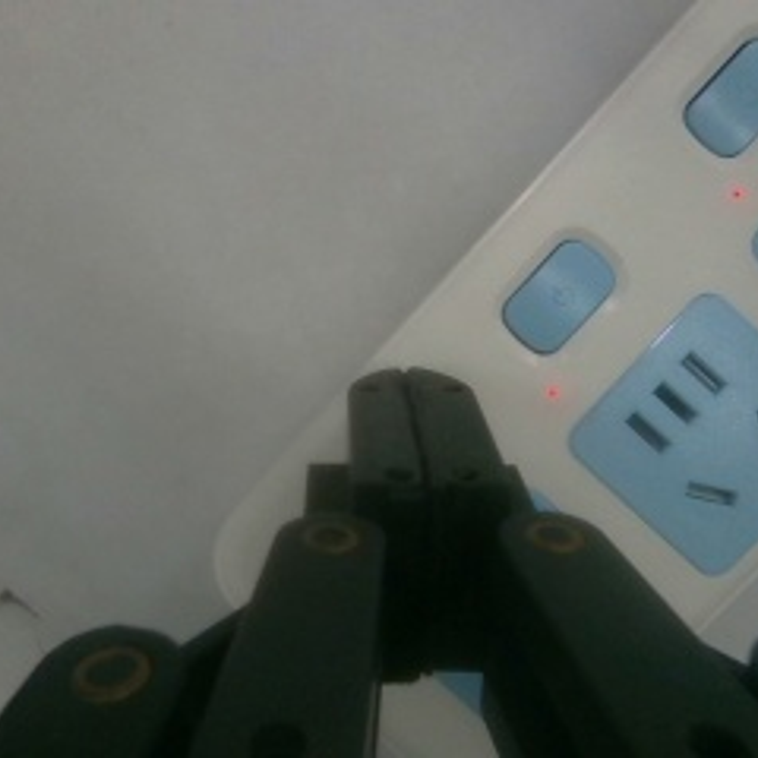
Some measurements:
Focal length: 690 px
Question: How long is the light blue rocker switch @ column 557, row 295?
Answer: 0.7 in

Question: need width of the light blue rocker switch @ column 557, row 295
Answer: 0.4 in

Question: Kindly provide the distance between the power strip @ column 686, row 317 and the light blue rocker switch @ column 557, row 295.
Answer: 0.8 in

